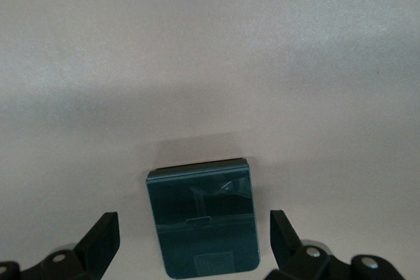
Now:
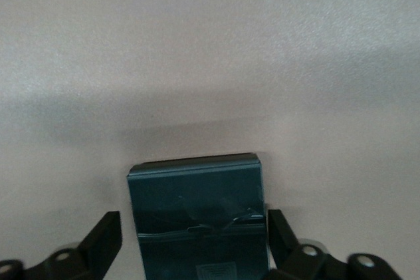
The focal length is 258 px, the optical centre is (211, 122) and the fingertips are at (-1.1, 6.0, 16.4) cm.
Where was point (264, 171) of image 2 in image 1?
[252, 172]
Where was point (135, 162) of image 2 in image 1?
[151, 168]
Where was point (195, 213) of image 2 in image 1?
[199, 208]
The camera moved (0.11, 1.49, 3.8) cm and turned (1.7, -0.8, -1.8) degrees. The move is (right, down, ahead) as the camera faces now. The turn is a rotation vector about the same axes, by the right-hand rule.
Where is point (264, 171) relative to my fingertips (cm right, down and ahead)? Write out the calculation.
Same point in image 1: (252, 172)
Lens distortion: small, but there's too little parallax to triangulate reliably
Estimated depth ≈ 14.8 cm
Right of the camera = (x - centre x) × depth / focal length = (264 - 211) × 14.8 / 258 = 3.0 cm
Down from the camera = (y - centre y) × depth / focal length = (171 - 122) × 14.8 / 258 = 2.8 cm
From the fingertips = (right, down, depth) - fingertips = (3.0, 2.8, 14.8) - (-1.1, 6.0, 16.4) = (4.1, -3.2, -1.6) cm
If I closed now, would that point be between the fingertips? no
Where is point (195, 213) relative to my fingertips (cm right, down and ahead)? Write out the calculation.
Same point in image 1: (199, 208)
Lens distortion: small
Without the rotation = (199, 208) rotated by (-1.7, 0.8, 1.8) degrees = (200, 216)
Shift in x = 200 - 195 = 5 px, too small to triangulate
Estimated depth ≈ 13.6 cm
Right of the camera = (x - centre x) × depth / focal length = (195 - 211) × 13.6 / 258 = -0.8 cm
Down from the camera = (y - centre y) × depth / focal length = (213 - 122) × 13.6 / 258 = 4.8 cm
From the fingertips = (right, down, depth) - fingertips = (-0.8, 4.8, 13.6) - (-1.1, 6.0, 16.4) = (0.3, -1.2, -2.8) cm
If I closed now, would that point be between the fingertips? maybe
